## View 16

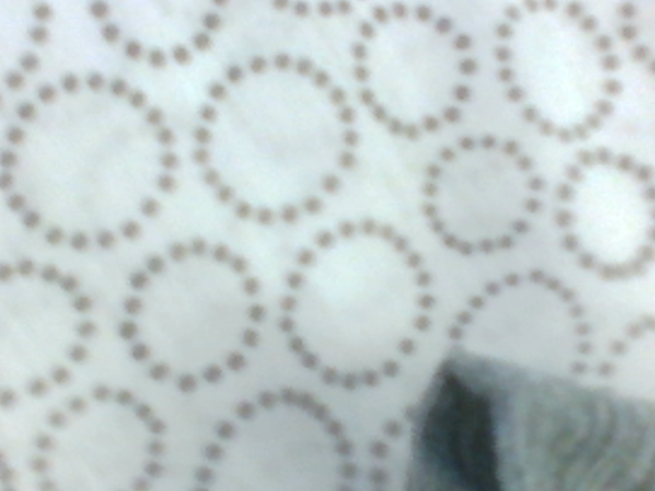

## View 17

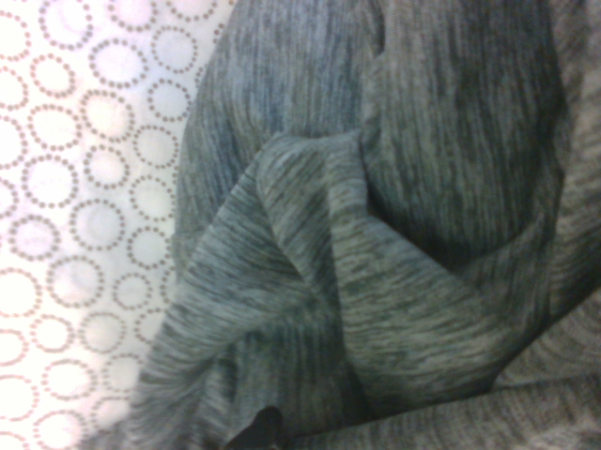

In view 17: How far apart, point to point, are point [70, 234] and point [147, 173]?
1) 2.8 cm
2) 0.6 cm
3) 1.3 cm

1)

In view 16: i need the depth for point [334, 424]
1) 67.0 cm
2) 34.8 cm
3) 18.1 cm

2)

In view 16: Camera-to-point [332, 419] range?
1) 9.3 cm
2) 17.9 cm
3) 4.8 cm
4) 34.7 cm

4)

